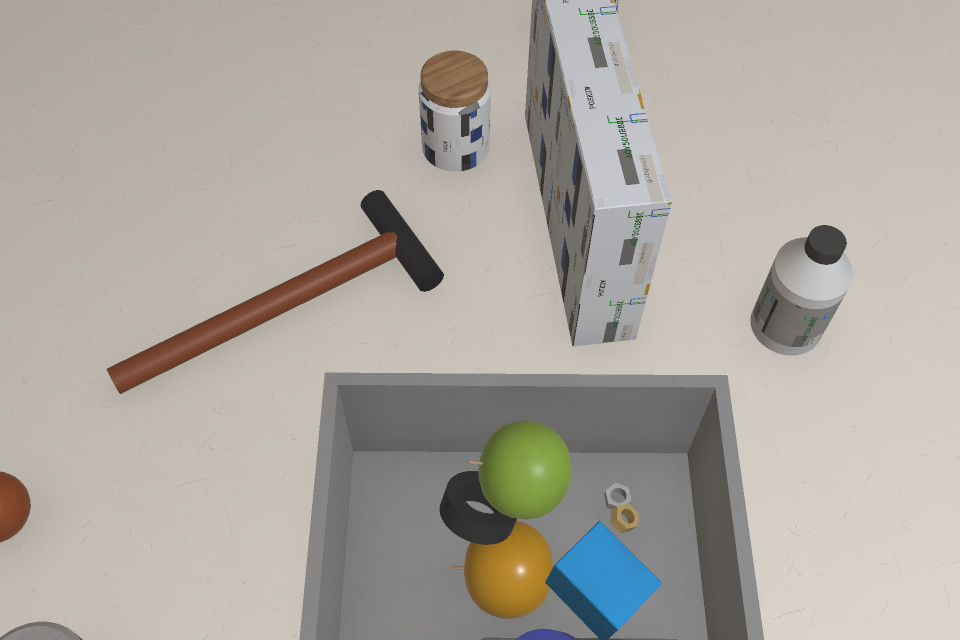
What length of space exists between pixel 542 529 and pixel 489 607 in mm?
98

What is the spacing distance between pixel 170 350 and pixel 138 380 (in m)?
0.037

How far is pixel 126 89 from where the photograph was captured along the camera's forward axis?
108.4 cm

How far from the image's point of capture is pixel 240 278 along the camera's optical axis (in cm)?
95.9

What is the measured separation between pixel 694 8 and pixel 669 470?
0.563m

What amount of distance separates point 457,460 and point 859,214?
46.6 centimetres

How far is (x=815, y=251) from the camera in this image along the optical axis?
0.822 metres

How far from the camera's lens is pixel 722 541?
0.741 m

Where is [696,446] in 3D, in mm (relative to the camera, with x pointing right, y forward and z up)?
(174, 830, -101)

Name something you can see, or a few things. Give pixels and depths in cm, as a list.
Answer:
- nut (628, 514): 82.3 cm
- block (602, 581): 69.4 cm

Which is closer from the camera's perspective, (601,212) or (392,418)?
(601,212)

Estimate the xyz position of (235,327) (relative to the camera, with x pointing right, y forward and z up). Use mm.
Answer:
(-214, 908, -7)

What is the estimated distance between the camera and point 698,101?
108.0cm

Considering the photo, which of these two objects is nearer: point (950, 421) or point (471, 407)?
point (471, 407)

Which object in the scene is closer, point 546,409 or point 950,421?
point 546,409

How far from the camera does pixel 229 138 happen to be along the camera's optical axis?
1.049m

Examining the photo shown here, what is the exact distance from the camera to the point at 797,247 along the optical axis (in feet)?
2.786

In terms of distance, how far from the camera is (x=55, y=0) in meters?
1.154
